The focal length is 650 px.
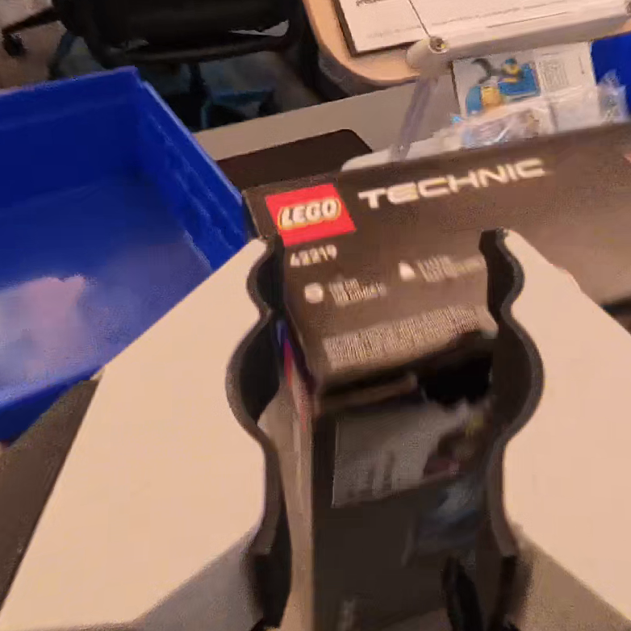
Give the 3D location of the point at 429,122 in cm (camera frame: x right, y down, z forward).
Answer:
(13.7, -22.2, 72.7)

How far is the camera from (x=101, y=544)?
7.3 cm

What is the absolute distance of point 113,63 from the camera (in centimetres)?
147.4

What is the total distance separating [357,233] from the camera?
17.1 centimetres

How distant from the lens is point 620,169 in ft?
0.613

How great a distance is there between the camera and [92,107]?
24.04 inches

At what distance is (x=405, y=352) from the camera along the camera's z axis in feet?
0.487

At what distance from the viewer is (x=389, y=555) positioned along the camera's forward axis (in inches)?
9.82

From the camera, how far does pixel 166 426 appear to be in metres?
0.088

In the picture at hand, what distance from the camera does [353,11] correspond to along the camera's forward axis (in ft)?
1.513
